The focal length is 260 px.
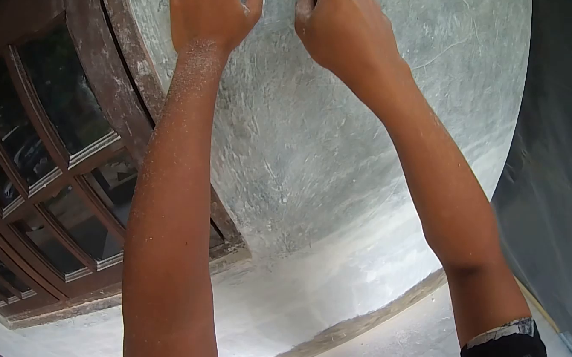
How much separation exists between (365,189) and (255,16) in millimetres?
383

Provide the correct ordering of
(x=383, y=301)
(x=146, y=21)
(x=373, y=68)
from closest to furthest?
(x=373, y=68) → (x=146, y=21) → (x=383, y=301)

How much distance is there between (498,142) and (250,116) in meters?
0.770

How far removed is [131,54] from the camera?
10.50 inches

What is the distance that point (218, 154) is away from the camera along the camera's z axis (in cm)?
36.2

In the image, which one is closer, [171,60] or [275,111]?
[171,60]

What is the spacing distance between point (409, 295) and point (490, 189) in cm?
70.7

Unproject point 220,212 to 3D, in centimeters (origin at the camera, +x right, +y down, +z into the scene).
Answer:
(-11.9, 6.2, 46.2)

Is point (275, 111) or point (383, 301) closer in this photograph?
point (275, 111)

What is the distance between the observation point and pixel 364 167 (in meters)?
0.473

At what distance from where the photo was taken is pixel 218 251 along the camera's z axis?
522mm

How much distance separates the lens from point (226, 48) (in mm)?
247

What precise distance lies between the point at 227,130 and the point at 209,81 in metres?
0.122

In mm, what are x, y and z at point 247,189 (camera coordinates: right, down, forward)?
(-61, 17, 414)

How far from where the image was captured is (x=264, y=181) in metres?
0.417

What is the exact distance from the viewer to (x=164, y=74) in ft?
0.894

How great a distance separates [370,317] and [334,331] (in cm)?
19.5

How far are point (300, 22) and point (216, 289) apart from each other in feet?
1.796

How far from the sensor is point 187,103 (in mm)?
209

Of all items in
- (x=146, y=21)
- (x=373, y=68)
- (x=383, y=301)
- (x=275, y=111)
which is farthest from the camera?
(x=383, y=301)

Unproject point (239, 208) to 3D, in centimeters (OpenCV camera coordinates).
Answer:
(-7.8, 5.1, 43.4)

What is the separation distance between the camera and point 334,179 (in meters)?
0.464
